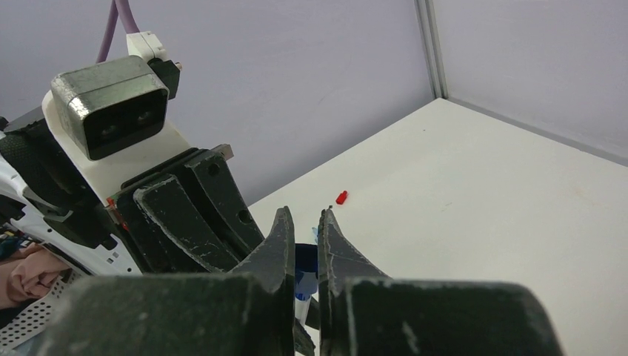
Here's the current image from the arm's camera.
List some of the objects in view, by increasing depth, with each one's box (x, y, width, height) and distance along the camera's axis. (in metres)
- pink cloth: [0, 243, 69, 66], 0.677 m
- white perforated basket: [0, 271, 80, 78], 0.713 m

